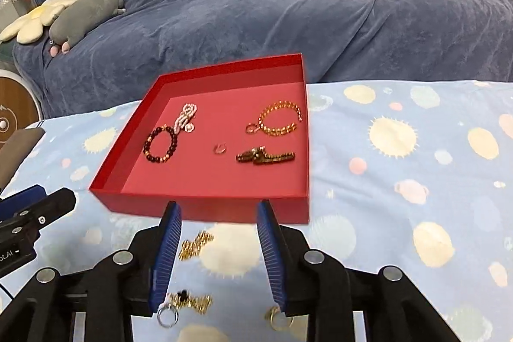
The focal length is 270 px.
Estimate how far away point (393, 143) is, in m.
0.26
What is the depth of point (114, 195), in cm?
26.9
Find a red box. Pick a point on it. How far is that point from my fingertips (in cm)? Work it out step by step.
Where the fingertips would meet: pixel (220, 211), depth ≈ 12.9 cm
Red box: pixel (211, 187), depth ≈ 29.8 cm
Forward = object depth - fingertip depth = 29.8 - 12.9 = 16.9 cm
Right of the fingertips ≈ -0.8 cm
Down from the fingertips ≈ 2.0 cm
Distance = sqrt(forward^2 + right^2 + down^2) = sqrt(16.9^2 + (-0.8)^2 + 2.0^2) = 17.0 cm
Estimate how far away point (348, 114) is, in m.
0.32
